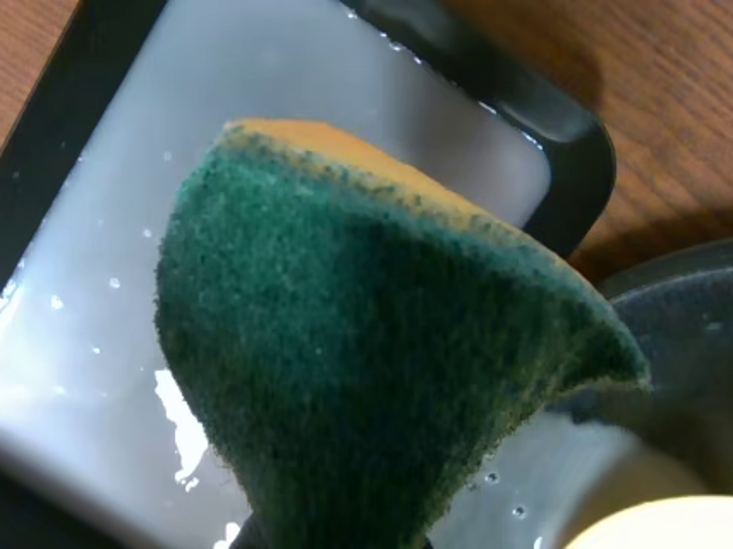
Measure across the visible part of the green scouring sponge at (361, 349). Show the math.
Real span ≈ 5.1 cm
Opposite edges: (203, 162), (467, 475)
Span in the image = √((467 − 203)² + (475 − 162)²) = 409 px
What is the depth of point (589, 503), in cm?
25.4
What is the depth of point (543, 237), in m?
0.23
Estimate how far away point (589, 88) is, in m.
0.23
